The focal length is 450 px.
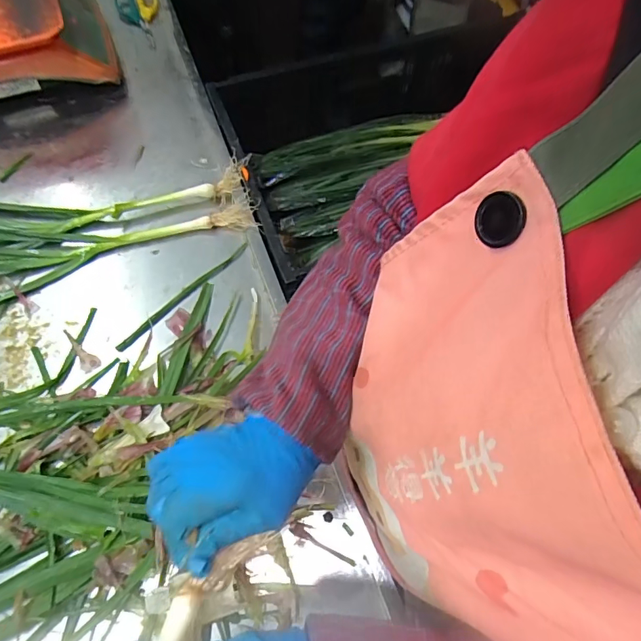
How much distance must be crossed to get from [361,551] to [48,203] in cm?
68.7

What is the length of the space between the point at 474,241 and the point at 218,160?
586 millimetres

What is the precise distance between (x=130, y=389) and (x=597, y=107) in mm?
545

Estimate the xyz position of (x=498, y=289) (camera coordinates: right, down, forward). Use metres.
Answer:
(0.080, -0.013, 0.207)

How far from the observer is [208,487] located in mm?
286

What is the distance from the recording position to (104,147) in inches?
29.48

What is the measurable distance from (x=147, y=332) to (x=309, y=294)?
12.55 inches

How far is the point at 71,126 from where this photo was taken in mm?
795

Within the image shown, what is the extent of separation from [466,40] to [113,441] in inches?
36.91

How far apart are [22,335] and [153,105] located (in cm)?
44.2

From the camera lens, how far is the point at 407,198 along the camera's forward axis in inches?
13.80

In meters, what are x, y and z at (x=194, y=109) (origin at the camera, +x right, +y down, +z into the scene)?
(-0.209, -0.344, 0.787)

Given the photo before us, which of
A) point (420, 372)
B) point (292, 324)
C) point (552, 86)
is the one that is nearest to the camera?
point (552, 86)

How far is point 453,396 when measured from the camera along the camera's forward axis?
0.21m

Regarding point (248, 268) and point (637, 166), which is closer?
point (637, 166)

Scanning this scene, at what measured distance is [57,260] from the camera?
651 millimetres

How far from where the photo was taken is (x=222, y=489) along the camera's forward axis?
0.29 meters

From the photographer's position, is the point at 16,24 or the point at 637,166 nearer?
the point at 637,166

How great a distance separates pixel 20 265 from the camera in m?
0.65

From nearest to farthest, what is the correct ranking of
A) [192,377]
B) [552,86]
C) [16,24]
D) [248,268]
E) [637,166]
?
1. [637,166]
2. [552,86]
3. [192,377]
4. [248,268]
5. [16,24]

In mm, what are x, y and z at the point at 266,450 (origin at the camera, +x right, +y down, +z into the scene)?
(-38, 93, 311)

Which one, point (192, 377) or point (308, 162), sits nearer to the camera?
point (192, 377)

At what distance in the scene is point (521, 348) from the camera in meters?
0.18
